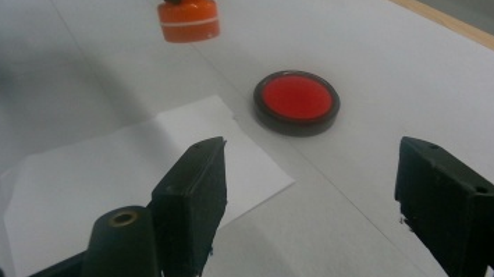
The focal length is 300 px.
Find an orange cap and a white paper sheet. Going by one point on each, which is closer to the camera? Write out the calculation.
Orange cap: at (189, 22), depth ~ 12.6 cm
White paper sheet: at (98, 174), depth ~ 18.7 cm
Compare the depths: 12.6 < 18.7
Closer: orange cap
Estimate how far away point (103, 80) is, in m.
0.25
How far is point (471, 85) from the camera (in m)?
0.30
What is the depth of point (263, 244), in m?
0.17
